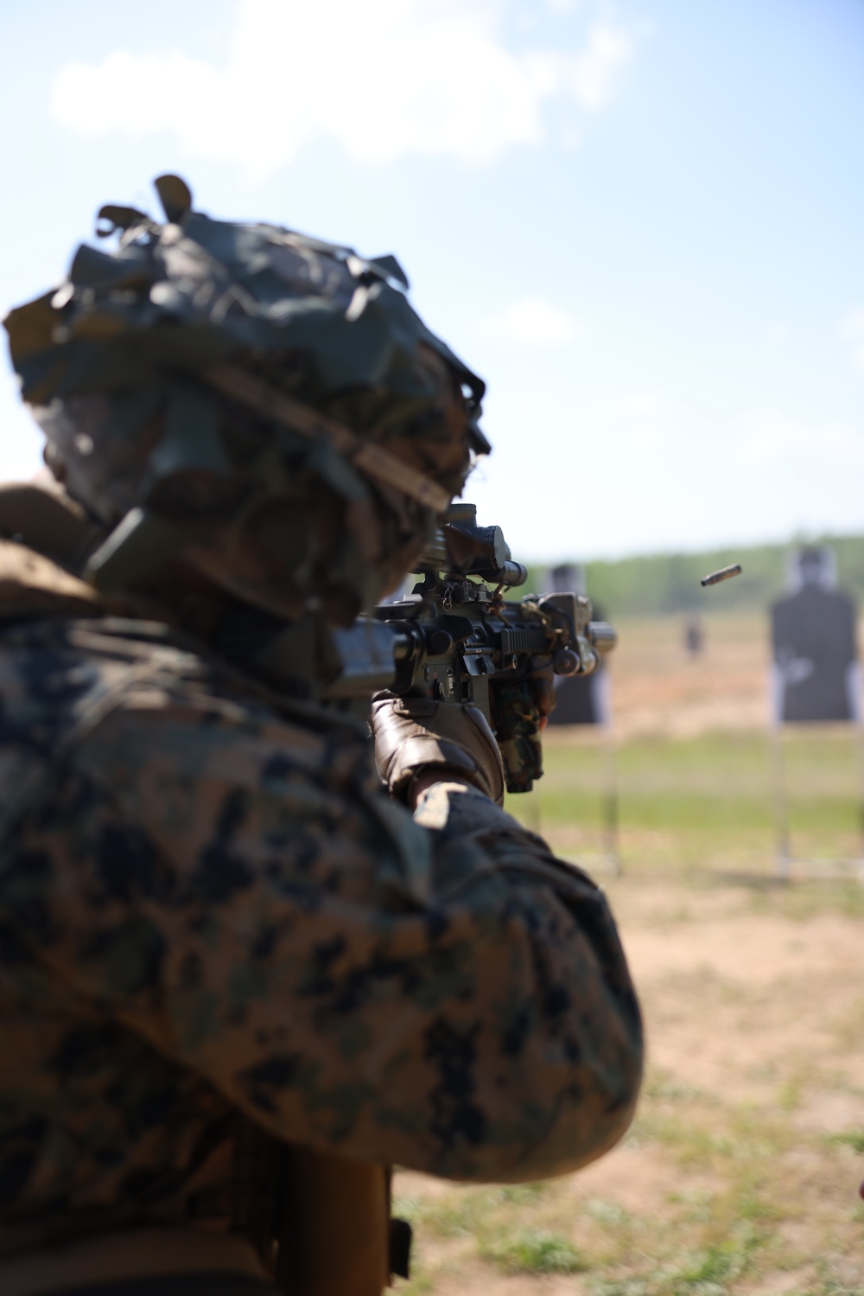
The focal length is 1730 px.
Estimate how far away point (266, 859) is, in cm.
108.6
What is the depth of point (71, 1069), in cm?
111.4
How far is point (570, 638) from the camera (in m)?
1.984
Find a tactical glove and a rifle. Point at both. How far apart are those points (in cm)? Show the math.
Tactical glove: at (434, 744), depth ≈ 145.0 cm
Rifle: at (469, 634), depth ≈ 169.9 cm
Difference in the image plane ≈ 10.1 cm
Depth difference = 169.9 − 145.0 = 24.9 cm
Total distance = √(difference in the image plane² + depth difference²) = √(10.1² + 24.9²) = 26.9 cm
